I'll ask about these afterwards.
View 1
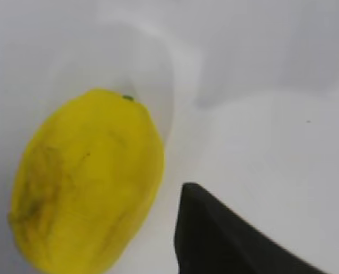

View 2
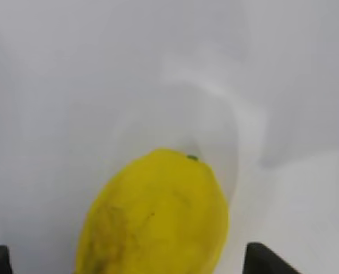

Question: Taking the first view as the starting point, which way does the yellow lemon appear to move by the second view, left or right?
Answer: right

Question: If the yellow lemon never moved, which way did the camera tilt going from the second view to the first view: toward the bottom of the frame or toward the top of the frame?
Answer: toward the bottom of the frame

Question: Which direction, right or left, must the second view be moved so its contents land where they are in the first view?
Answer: left

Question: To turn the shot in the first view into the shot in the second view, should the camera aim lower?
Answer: no

